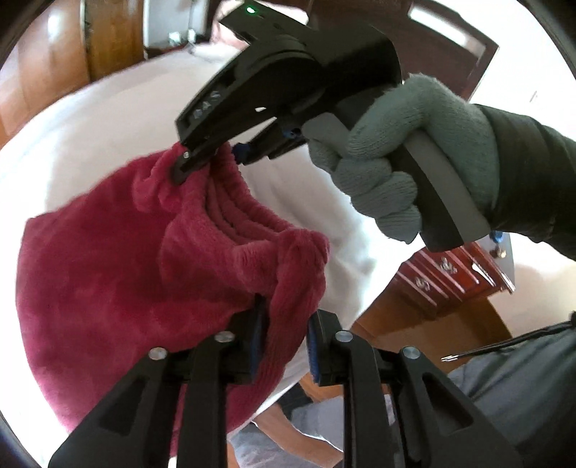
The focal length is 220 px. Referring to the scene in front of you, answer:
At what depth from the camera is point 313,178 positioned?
30.4 centimetres

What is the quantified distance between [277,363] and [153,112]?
19.35 inches

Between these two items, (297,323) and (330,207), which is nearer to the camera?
(297,323)

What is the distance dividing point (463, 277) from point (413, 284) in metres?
0.25

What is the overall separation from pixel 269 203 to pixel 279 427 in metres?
0.84

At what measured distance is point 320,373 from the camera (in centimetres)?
6.3

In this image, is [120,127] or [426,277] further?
[426,277]

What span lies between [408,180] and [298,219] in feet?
0.67

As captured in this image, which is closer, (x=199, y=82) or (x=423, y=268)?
(x=199, y=82)

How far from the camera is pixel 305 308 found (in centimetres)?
9.0

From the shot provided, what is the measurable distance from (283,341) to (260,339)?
12mm

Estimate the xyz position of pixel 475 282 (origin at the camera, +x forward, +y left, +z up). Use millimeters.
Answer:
(590, -694, -161)

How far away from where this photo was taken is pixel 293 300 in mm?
89

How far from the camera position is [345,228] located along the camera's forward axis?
308mm

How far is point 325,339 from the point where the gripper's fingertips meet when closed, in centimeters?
5.5

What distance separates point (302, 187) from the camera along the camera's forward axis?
0.982 feet

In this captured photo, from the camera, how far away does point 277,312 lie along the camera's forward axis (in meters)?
0.09

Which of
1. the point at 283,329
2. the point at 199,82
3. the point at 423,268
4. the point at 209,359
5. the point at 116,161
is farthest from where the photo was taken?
the point at 423,268

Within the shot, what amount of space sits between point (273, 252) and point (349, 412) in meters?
0.07

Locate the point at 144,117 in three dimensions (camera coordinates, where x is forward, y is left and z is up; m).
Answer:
(0.331, 0.290, 0.246)

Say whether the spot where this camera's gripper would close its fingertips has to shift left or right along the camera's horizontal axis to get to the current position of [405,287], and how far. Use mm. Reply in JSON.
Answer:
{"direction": "right", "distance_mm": 530}

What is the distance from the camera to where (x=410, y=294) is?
34.76 inches

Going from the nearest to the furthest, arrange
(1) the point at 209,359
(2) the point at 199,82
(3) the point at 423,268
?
(1) the point at 209,359 → (2) the point at 199,82 → (3) the point at 423,268

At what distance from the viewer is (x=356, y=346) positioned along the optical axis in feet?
0.23

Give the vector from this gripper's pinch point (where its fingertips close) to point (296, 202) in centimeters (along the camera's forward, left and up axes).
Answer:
(16.5, -1.2, 8.4)

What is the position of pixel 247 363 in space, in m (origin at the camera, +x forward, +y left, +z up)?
(0.065, 0.013, -0.042)

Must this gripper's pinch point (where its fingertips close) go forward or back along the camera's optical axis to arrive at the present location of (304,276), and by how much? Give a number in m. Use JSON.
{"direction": "back", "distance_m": 0.040}
